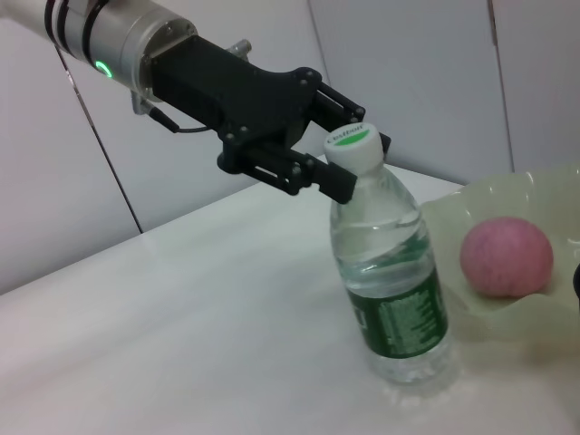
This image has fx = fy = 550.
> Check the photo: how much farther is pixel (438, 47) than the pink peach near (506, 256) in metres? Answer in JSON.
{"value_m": 0.201}
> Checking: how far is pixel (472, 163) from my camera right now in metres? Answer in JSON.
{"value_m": 0.637}
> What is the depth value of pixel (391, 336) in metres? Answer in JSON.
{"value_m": 0.355}
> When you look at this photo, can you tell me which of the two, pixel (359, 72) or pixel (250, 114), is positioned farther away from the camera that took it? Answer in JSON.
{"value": "pixel (359, 72)"}
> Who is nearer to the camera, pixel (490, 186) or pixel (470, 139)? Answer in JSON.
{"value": "pixel (490, 186)"}
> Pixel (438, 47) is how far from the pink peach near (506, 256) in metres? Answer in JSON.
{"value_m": 0.294}
